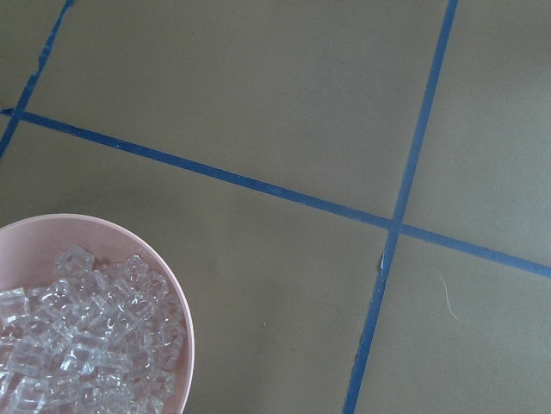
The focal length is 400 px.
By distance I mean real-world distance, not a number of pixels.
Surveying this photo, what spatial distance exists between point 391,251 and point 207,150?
20.6 cm

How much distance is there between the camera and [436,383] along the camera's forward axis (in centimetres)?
35.9

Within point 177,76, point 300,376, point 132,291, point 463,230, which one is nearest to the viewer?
point 132,291

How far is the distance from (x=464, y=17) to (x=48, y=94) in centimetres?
45.1

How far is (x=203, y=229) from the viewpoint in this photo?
38.7 centimetres

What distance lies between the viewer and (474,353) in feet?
1.193

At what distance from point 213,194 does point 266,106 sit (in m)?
0.107

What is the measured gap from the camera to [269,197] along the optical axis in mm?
393

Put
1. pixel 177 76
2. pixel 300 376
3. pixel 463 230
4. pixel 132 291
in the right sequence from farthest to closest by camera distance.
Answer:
pixel 177 76, pixel 463 230, pixel 300 376, pixel 132 291

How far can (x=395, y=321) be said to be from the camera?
0.369 meters

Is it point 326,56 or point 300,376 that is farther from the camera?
point 326,56

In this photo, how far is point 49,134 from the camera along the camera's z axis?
0.407 metres

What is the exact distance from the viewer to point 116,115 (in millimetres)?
411

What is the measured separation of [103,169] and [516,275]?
415 mm

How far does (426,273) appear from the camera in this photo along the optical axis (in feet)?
1.239

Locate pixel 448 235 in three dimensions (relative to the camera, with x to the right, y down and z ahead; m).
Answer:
(0.166, 0.029, 0.385)

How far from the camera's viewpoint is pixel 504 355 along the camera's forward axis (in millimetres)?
363

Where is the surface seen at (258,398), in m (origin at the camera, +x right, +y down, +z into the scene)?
(-0.016, 0.173, 0.357)

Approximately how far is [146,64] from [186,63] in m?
0.042

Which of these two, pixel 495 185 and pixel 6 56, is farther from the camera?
pixel 6 56

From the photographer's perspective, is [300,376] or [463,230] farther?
[463,230]

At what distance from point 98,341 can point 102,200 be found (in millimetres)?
138

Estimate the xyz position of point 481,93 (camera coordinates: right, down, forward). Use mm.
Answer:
(213, -116, 413)
